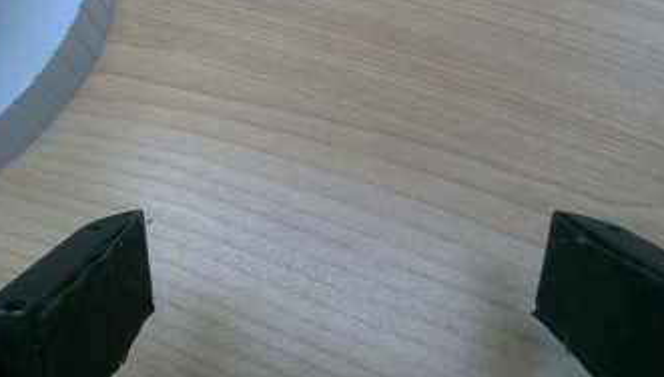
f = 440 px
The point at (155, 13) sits sixteen centimetres from the camera.
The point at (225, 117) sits fourteen centimetres from the camera.
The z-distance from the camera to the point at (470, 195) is twelve centimetres.
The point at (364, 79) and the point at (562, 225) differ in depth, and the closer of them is the point at (562, 225).
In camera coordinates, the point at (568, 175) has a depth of thirteen centimetres.
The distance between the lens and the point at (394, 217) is twelve centimetres.
